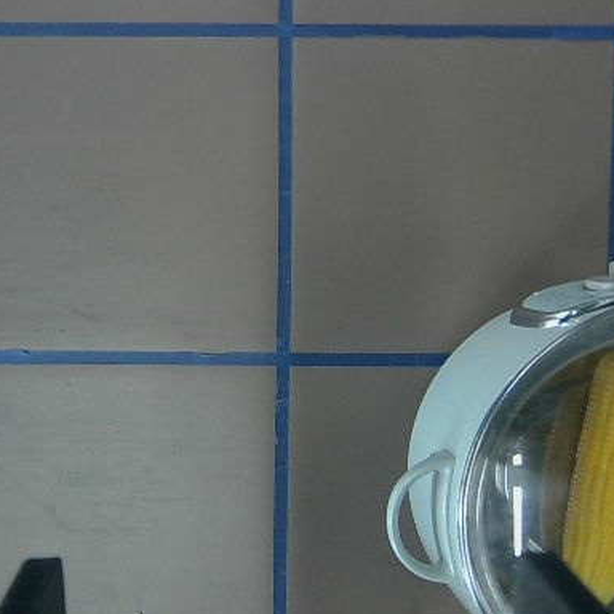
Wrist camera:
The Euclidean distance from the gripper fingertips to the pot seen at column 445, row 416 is 32.2 centimeters.
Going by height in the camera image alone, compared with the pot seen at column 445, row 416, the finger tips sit lower.
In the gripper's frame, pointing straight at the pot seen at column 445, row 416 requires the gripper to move down.
